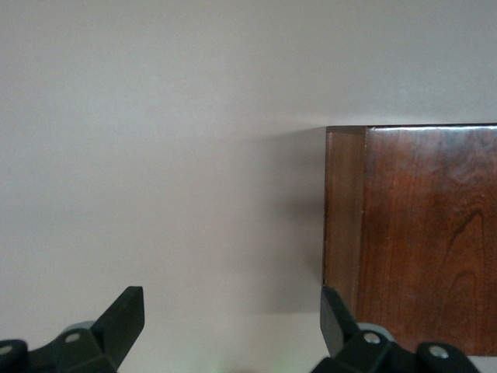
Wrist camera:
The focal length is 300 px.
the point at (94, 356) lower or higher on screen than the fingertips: lower
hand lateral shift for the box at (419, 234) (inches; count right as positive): 9
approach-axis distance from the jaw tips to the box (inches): 10
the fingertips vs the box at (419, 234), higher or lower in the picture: lower
